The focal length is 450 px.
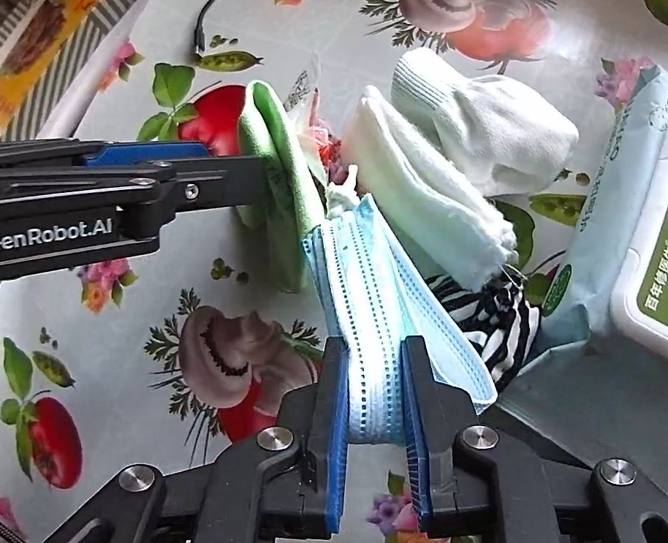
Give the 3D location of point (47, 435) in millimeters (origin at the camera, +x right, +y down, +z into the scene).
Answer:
(-213, 125, 269)

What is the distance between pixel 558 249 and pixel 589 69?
11.3cm

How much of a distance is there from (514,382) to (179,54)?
12.41 inches

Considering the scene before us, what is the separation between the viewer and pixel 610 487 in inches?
2.43

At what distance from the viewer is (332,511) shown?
7.1 centimetres

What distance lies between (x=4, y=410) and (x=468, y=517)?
37.5cm

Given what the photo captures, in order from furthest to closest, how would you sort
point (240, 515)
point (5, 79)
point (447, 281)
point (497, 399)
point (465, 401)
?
point (5, 79)
point (447, 281)
point (497, 399)
point (465, 401)
point (240, 515)

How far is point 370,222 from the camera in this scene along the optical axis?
5.98 inches

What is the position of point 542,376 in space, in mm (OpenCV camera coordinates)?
(78, 41, 155)

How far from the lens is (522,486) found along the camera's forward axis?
6.6 cm

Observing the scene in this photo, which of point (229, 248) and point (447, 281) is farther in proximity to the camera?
point (229, 248)

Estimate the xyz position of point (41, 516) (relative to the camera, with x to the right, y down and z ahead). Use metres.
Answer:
(-0.231, 0.195, 0.257)

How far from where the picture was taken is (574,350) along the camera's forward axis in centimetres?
14.2

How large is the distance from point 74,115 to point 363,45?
0.906 feet

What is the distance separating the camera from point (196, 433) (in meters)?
0.234

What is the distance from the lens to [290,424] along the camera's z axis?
91mm

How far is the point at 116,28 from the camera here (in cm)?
35.4

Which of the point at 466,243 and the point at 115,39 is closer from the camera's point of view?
the point at 466,243

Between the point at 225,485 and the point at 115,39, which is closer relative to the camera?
the point at 225,485

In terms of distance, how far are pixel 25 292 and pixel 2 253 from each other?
0.924ft

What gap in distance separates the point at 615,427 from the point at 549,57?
0.204 metres

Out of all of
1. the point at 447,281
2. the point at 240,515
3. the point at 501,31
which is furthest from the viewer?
the point at 501,31

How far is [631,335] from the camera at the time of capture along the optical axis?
124mm
